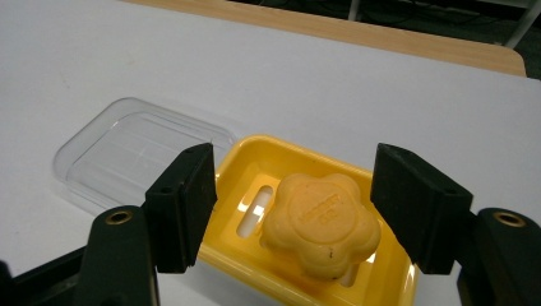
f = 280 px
### Less than 30 centimetres between the lens and the surface at (305, 216)?
yes

### what's the gap in depth from the surface at (163, 156) to the surface at (27, 74)
In centimetres, please. Roughly is fine.
8 centimetres

### Estimate the camera's range to the flower-shaped soap at pixel (323, 222). In centimetres, please. Roughly is fine.
15 centimetres

### What's the distance between the surface at (163, 156) and the flower-shaped soap at pixel (323, 222) (centimetres)? Roughly is fine.
15 centimetres

### Not the pixel distance, the real one: how far is the surface at (305, 216) from the yellow soap dish at pixel (255, 167) (centimetres)? Roughly is fine.
7 centimetres

